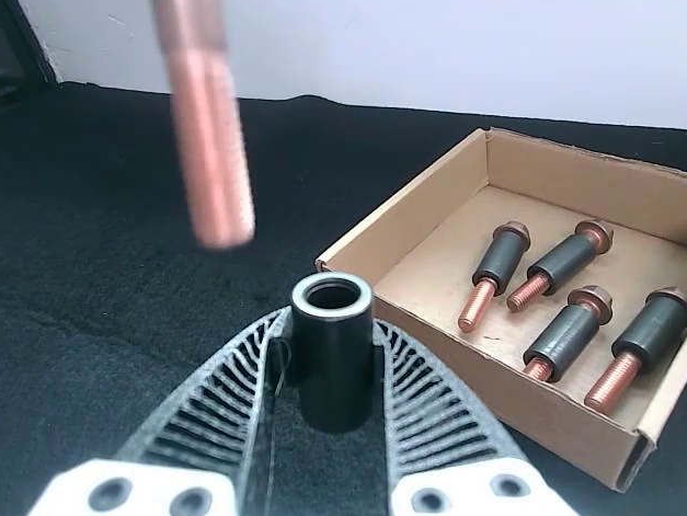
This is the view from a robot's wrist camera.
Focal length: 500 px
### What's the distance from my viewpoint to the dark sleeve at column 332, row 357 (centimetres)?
11.4 centimeters

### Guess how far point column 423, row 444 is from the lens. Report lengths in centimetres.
8.8 centimeters

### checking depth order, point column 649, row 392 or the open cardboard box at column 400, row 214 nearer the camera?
Point column 649, row 392

